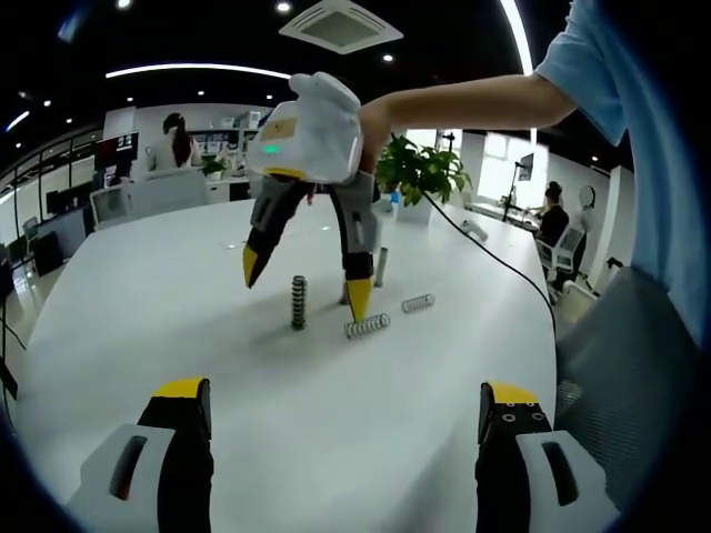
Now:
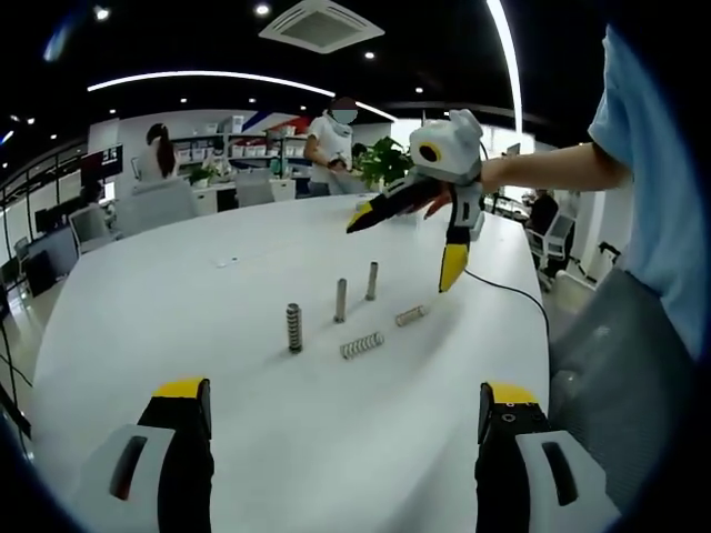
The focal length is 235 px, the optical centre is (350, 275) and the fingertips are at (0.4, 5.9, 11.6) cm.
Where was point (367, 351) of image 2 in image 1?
[372, 332]
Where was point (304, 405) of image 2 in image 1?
[304, 382]
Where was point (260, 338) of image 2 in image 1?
[263, 315]
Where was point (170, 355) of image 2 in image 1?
[171, 330]
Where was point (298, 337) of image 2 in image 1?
[302, 311]
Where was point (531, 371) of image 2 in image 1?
[537, 368]
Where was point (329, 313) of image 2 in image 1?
[335, 294]
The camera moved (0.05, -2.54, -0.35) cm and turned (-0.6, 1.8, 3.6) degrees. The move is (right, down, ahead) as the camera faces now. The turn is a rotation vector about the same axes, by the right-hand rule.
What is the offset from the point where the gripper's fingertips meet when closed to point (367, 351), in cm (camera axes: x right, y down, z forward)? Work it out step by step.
Match in image 1: (372, 332)
Lens distortion: small
With the camera's turn undone = (372, 332) rotated by (0.6, -1.8, -3.6) degrees = (368, 328)
Shift in y = 328 - 351 = -23 px
Pixels from centre = 328 - 275 = 53 px
Depth = (focal length * move down - pixels from centre * move ahead) / shift = (235 * (-2.54) - 53 * (-0.35)) / (-23) = (-596.9 - (-18.55)) / (-23) = -578.35 / (-23) = 25.1 cm
Right of the camera ≈ 2.0 cm
Down from the camera ≈ 8.4 cm
From the fingertips = (right, down, depth) - fingertips = (2.0, 8.4, 25.1) - (0.4, 5.9, 11.6) = (1.6, 2.5, 13.5) cm
Between the fingers? no
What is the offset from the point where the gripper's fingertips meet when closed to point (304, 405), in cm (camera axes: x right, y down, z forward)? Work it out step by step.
Match in image 1: (304, 382)
Lens distortion: too large to triangulate
Depth by eye ≈ 18.3 cm
Right of the camera ≈ -4.0 cm
Down from the camera ≈ 11.5 cm
From the fingertips = (right, down, depth) - fingertips = (-4.0, 11.5, 18.3) - (0.4, 5.9, 11.6) = (-4.4, 5.6, 6.7) cm
Between the fingers? no
